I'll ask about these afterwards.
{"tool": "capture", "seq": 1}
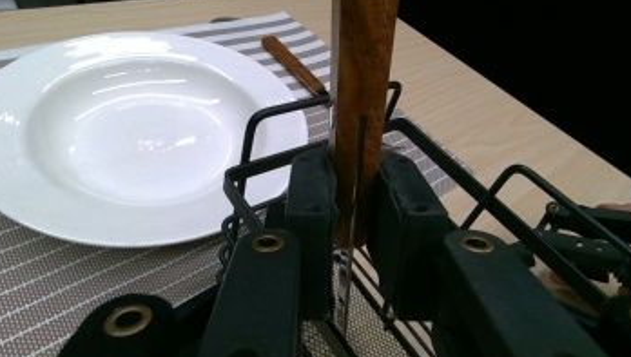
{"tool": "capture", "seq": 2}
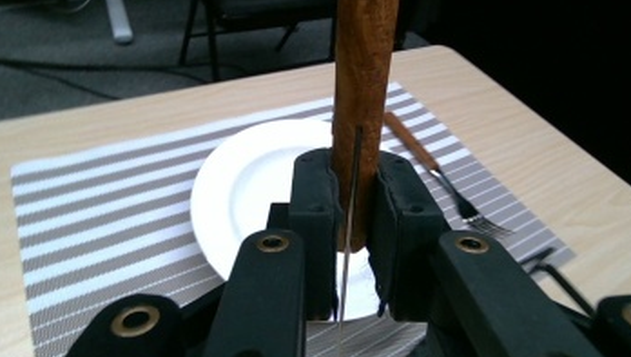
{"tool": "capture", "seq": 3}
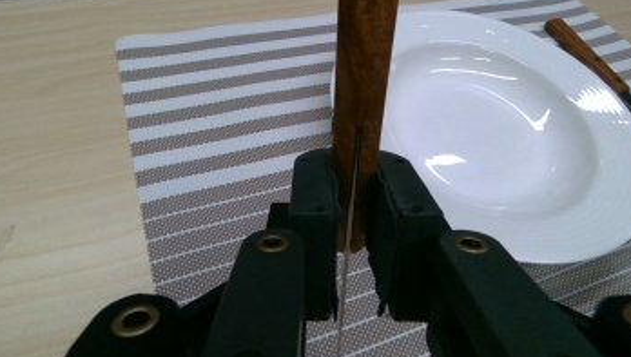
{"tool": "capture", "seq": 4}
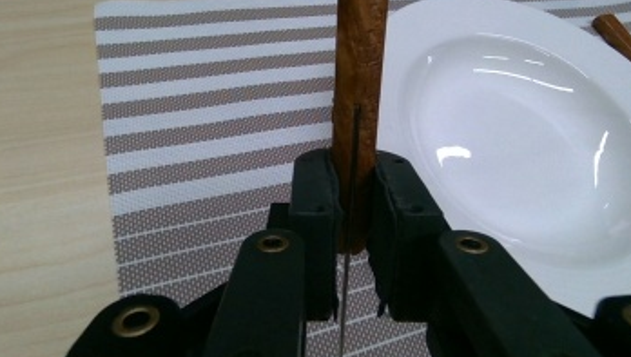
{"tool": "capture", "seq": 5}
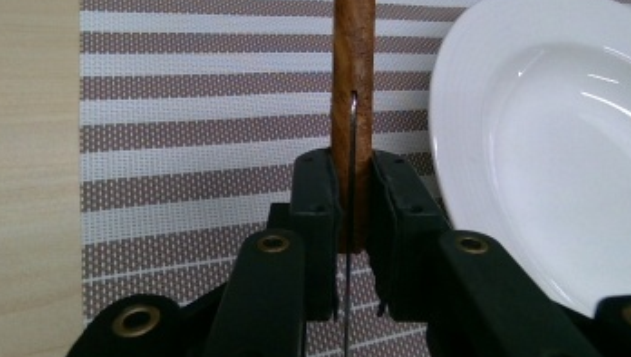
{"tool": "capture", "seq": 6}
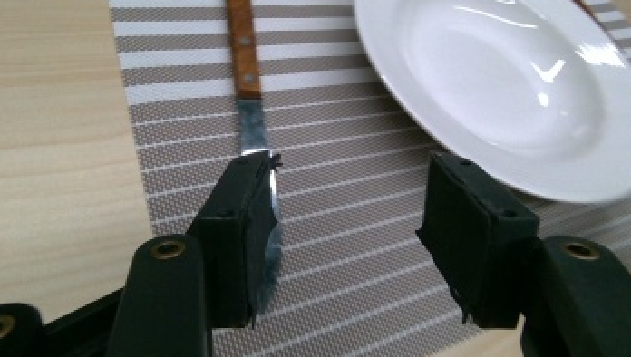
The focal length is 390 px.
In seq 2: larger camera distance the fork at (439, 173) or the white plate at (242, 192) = fork
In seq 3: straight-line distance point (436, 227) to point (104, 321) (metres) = 0.059
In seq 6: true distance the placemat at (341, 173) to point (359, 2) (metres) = 0.099
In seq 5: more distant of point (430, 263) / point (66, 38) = point (66, 38)
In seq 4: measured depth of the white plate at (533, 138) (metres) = 0.242
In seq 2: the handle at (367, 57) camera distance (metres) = 0.078
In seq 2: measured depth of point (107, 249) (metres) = 0.314
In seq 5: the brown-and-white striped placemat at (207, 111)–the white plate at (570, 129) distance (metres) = 0.179
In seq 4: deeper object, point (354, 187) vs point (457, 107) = point (457, 107)
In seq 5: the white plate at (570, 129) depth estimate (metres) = 0.199
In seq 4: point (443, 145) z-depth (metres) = 0.227
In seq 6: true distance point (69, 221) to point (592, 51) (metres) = 0.337
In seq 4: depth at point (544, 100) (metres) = 0.255
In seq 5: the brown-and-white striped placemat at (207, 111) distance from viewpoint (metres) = 0.162
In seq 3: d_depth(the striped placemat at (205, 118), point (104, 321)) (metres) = 0.207
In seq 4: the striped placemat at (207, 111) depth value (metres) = 0.222
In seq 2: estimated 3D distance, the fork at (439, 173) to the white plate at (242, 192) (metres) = 0.213
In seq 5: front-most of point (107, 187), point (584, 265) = point (107, 187)
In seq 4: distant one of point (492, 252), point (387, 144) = point (387, 144)
